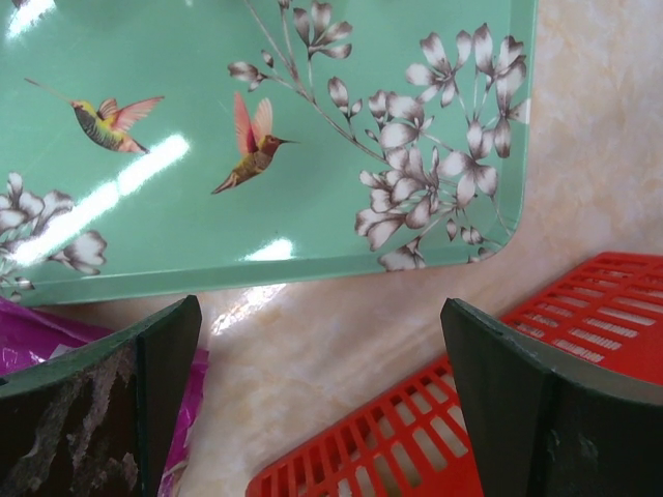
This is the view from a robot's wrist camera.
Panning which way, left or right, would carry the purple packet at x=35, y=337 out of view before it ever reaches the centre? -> right
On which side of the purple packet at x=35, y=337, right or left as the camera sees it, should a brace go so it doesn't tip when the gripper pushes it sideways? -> left
